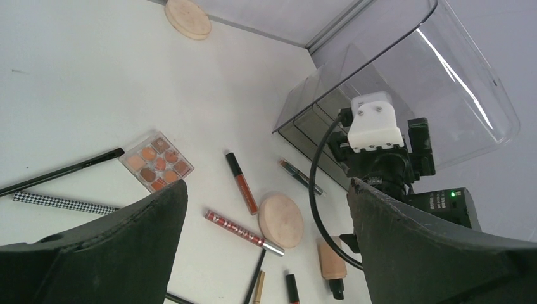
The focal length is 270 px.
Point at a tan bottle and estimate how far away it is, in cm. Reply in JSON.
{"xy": [332, 263], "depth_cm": 45.3}
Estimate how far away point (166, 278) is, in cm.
12.0
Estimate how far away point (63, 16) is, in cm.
35.7
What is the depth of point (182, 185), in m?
0.14
